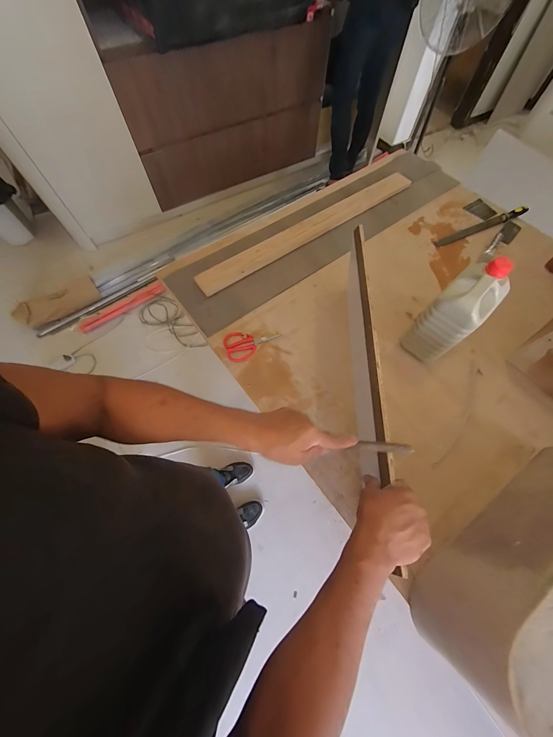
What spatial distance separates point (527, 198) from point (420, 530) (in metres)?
1.978

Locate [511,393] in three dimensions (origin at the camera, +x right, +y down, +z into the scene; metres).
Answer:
(0.628, 0.067, 0.698)

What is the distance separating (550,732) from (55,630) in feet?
1.631

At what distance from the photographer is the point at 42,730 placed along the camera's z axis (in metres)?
0.166

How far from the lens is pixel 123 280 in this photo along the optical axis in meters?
1.743

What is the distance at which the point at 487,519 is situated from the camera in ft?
1.717

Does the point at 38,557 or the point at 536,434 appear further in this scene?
the point at 536,434

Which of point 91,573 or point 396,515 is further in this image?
point 396,515

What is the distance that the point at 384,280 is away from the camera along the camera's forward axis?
0.839 m

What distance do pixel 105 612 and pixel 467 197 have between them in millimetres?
1485

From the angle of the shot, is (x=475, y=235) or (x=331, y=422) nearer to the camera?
(x=331, y=422)

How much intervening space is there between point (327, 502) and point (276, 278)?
106.3cm

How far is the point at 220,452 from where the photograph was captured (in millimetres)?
1335

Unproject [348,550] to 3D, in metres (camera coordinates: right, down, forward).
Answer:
(0.090, 0.229, 0.329)

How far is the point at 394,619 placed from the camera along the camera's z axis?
1119 millimetres

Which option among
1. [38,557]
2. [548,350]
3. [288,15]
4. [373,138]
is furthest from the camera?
[373,138]

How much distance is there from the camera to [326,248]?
901 mm

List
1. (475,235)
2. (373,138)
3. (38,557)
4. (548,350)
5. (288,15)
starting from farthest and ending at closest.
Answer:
(373,138) → (288,15) → (475,235) → (548,350) → (38,557)

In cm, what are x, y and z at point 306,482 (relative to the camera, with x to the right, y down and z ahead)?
(15.5, 58.5, 134.0)

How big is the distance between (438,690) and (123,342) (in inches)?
94.34

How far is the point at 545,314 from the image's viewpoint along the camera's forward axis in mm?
811

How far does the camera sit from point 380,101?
178.0 centimetres

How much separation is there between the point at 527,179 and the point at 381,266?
133.9 centimetres
